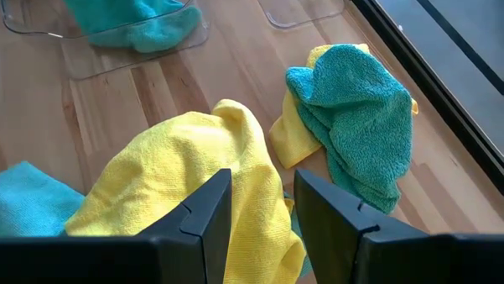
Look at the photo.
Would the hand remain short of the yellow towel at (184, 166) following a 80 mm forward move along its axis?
yes
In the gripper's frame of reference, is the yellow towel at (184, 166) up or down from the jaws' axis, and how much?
down by 78 mm
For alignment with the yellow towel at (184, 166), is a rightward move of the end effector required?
no
